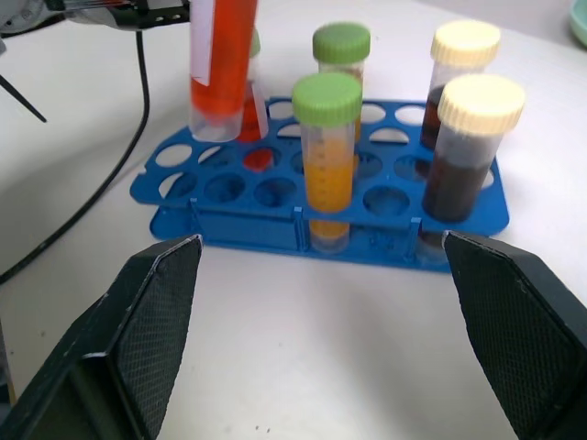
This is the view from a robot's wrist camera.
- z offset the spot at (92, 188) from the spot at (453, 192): 132 mm.
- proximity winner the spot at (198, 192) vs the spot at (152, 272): The spot at (152, 272).
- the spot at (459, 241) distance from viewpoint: 94 mm.
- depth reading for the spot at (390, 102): 287 mm.
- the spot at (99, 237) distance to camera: 286 mm.
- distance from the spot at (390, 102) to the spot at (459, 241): 220 mm.
